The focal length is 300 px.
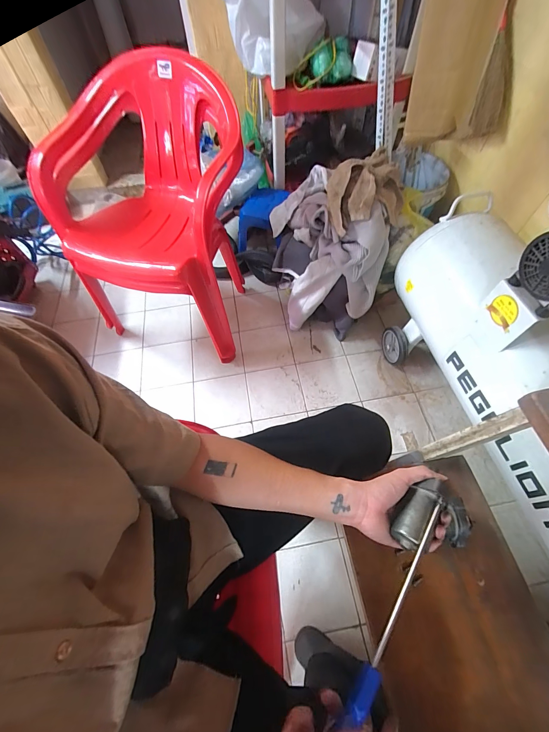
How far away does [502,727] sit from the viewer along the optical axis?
0.407m

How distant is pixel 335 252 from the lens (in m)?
1.010

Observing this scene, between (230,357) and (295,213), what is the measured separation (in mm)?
555

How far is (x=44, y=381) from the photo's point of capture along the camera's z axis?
243 mm

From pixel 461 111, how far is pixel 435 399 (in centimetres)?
82.1

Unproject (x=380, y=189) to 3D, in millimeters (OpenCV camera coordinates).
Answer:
(316, -525, 892)

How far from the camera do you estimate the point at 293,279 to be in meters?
1.170

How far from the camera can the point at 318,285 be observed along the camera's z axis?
1056 millimetres

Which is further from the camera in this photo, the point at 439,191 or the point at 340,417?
the point at 439,191

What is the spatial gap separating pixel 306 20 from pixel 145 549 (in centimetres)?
132.3

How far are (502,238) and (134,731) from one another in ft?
3.613

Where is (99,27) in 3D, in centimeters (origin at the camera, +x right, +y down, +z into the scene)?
(-87.2, -168.3, 149.6)

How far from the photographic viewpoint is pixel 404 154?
1085mm

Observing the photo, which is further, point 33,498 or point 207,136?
point 207,136

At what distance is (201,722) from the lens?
32.7cm

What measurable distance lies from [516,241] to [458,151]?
56.7cm

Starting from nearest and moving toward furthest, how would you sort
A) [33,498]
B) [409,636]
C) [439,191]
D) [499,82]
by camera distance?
[33,498]
[409,636]
[499,82]
[439,191]

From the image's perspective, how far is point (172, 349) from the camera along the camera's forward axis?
1176 mm

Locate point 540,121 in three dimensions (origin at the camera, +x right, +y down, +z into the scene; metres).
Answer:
(0.693, -0.637, 0.782)

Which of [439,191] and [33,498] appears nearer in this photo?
[33,498]

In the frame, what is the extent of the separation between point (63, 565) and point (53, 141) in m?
0.987

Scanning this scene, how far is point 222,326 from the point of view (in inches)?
39.11

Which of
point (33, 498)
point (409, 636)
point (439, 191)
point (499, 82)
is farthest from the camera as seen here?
point (439, 191)
